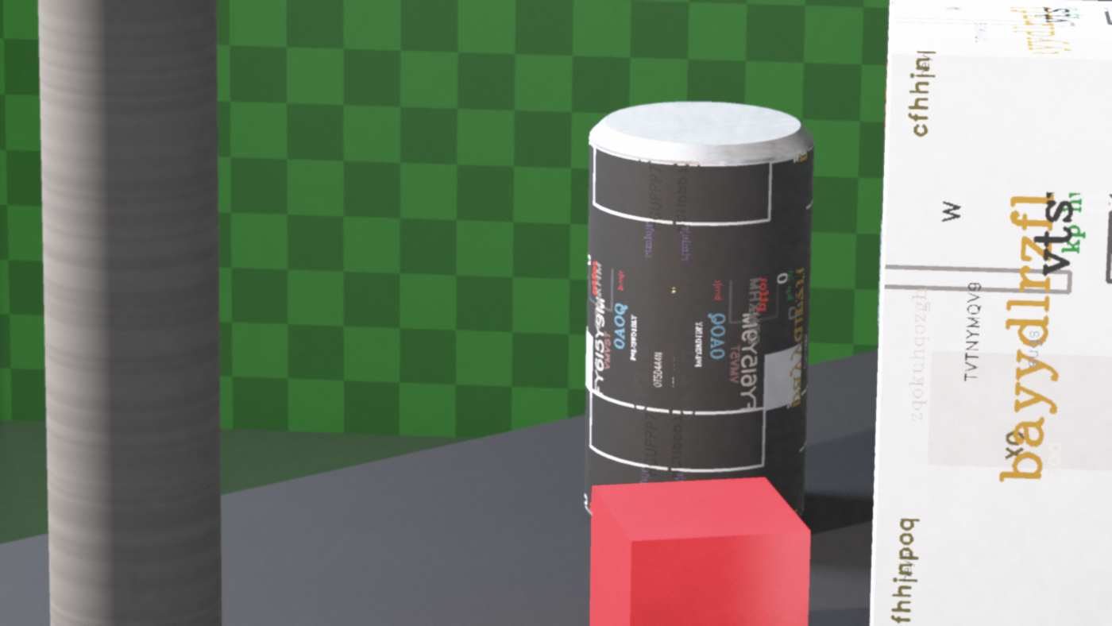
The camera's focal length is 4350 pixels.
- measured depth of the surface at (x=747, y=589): 114 centimetres
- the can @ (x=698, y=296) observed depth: 126 centimetres
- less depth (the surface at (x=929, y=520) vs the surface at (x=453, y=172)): The surface at (x=929, y=520)
